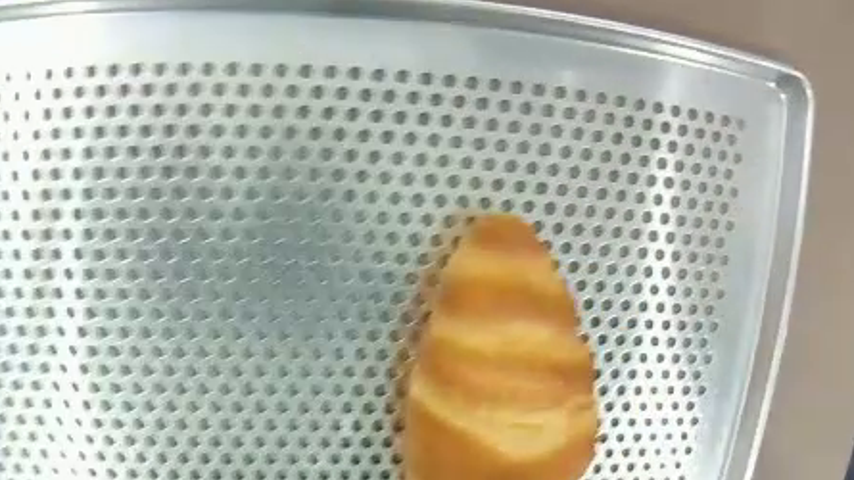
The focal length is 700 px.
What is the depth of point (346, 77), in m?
0.22
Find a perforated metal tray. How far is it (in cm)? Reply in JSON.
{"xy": [114, 235], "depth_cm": 23.3}
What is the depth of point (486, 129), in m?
0.23
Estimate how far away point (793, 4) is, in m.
0.23
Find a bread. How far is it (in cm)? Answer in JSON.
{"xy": [501, 408], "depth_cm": 21.4}
